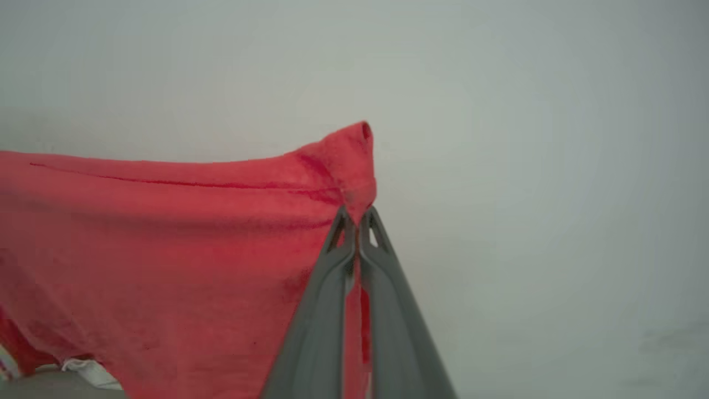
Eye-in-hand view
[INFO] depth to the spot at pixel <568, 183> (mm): 240
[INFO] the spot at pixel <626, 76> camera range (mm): 216
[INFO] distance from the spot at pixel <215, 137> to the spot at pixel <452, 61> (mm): 210
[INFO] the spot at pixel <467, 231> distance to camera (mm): 266
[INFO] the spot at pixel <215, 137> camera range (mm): 243
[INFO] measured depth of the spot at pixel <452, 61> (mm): 208
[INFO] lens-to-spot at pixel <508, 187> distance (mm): 245
